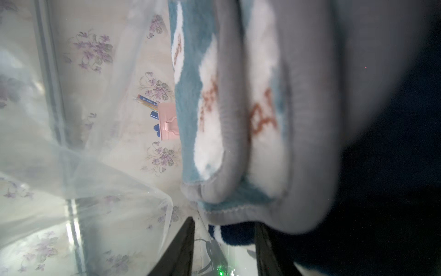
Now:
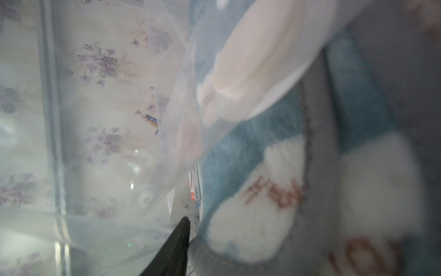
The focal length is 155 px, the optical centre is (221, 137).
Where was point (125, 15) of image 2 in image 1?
[117, 0]
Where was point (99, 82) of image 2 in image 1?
[96, 69]
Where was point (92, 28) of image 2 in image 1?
[86, 15]
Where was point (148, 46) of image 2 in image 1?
[142, 30]
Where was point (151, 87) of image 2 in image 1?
[148, 73]
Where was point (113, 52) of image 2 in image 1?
[107, 38]
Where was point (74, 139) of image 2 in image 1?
[77, 125]
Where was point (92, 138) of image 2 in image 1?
[94, 124]
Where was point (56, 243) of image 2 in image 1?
[68, 221]
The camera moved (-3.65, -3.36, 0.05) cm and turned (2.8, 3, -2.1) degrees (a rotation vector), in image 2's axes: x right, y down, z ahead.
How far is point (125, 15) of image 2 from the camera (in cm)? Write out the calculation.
In image 1: (117, 0)
Lens distortion: small, but non-square pixels can throw off triangulation
Estimated depth ≈ 50.2 cm
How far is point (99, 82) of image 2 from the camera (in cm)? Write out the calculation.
In image 1: (96, 69)
Lens distortion: small, but non-square pixels can throw off triangulation
Estimated depth ≈ 47.6 cm
